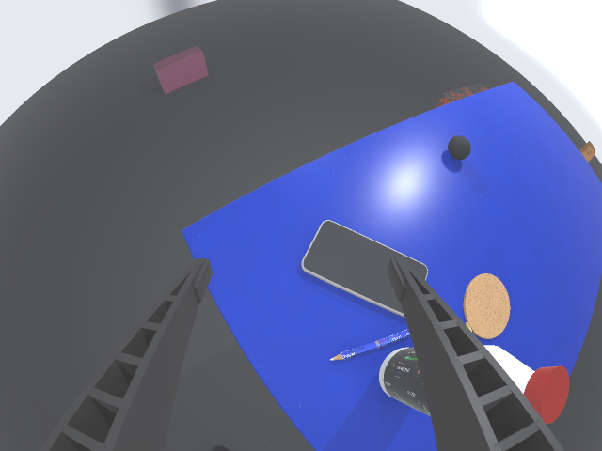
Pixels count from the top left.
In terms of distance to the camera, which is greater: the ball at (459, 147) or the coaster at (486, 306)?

The ball.

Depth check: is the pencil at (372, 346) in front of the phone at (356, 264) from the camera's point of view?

yes

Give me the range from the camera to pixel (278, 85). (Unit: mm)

1449 mm.

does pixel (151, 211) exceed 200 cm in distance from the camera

no

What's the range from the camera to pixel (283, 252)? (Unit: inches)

It's 11.5 in away.

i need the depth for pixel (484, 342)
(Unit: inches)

Roughly 9.5 in from the viewpoint.

